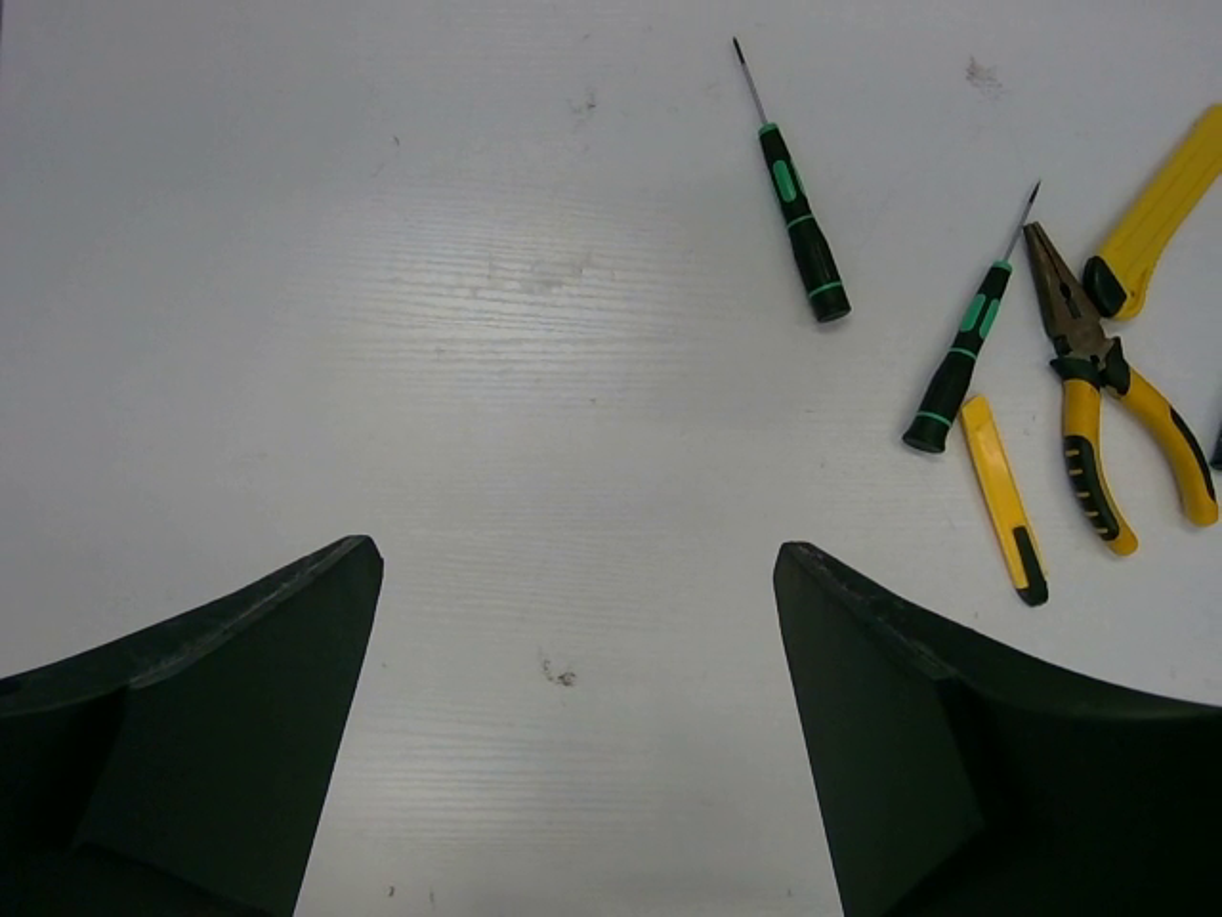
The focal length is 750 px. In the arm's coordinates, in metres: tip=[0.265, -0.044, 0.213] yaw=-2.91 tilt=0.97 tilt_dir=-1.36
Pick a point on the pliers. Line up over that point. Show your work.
Pliers: at (1093, 363)
Spot straight below the gripper: (574, 545)
Gap right in the image ≈ 0.243 m
Gap up in the image ≈ 0.086 m
Image right, in the arm's axes = (cos(yaw), sin(yaw)) = (cos(-2.91), sin(-2.91)) = (-0.973, -0.230)
Image up, in the arm's axes = (-sin(yaw), cos(yaw)) = (0.230, -0.973)
Move = gap right · image right + gap up · image up = 0.243 · (-0.973, -0.230) + 0.086 · (0.230, -0.973) = (-0.217, -0.140) m
New position = tip + move = (0.265, -0.044) + (-0.217, -0.140) = (0.048, -0.184) m
Length of the move = √((-0.217)² + (-0.140)²) = 0.258 m
Lined up already (within 0.02 m)? 0.258 ≥ 0.02, so no
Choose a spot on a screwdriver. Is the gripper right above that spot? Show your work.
Screwdriver: at (821, 277)
Spot straight below the gripper: (574, 545)
Gap right in the image ≈ 0.112 m
Gap up in the image ≈ 0.123 m
Image right, in the arm's axes = (cos(yaw), sin(yaw)) = (cos(-2.91), sin(-2.91)) = (-0.973, -0.230)
Image up, in the arm's axes = (-sin(yaw), cos(yaw)) = (0.230, -0.973)
Move = gap right · image right + gap up · image up = 0.112 · (-0.973, -0.230) + 0.123 · (0.230, -0.973) = (-0.081, -0.145) m
New position = tip + move = (0.265, -0.044) + (-0.081, -0.145) = (0.184, -0.189) m
Length of the move = √((-0.081)² + (-0.145)²) = 0.166 m
Lined up (within 0.02 m)? 0.166 ≥ 0.02, so no
